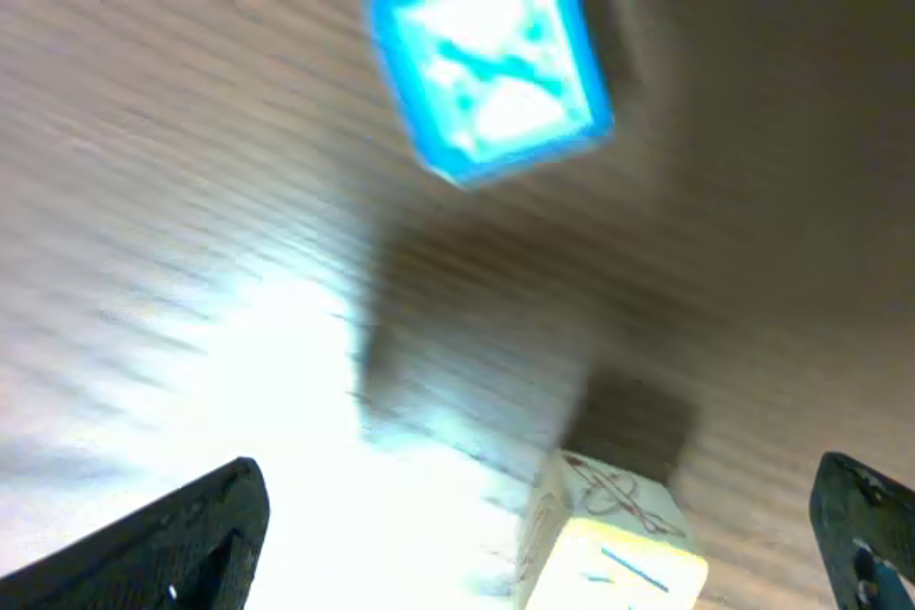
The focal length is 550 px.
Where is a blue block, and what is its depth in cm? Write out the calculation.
Pixel: (492, 85)
Endpoints: (395, 98), (591, 49)
Apparent size = √((591 − 395)² + (98 − 49)²) = 202 px
Actual size ≈ 3.2 cm
Distance from the camera = focal length × actual size / apparent size = 550 × 3.2 / 202 = 8.7 cm
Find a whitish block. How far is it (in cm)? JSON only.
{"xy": [610, 529], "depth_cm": 10.2}
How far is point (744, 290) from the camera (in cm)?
12.6
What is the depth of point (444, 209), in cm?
11.9
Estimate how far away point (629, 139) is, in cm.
11.9
